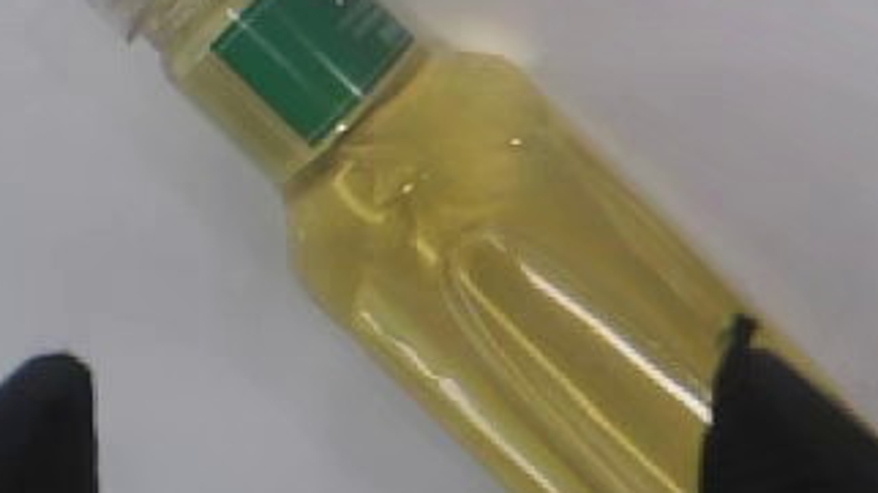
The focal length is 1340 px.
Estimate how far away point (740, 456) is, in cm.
10.7
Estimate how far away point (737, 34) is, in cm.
29.4
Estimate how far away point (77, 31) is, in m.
0.294
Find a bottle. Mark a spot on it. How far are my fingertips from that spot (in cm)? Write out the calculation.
Where the fingertips would meet: at (399, 446), depth ≈ 12.0 cm
Bottle: at (467, 235), depth ≈ 24.7 cm
Forward = object depth − fingertip depth = 24.7 − 12.0 = 12.7 cm
Right of the fingertips ≈ 1.5 cm
Down from the fingertips ≈ -0.6 cm
Distance = √(forward² + right² + down²) = √(12.7² + 1.5² + (-0.6)²) = 12.8 cm
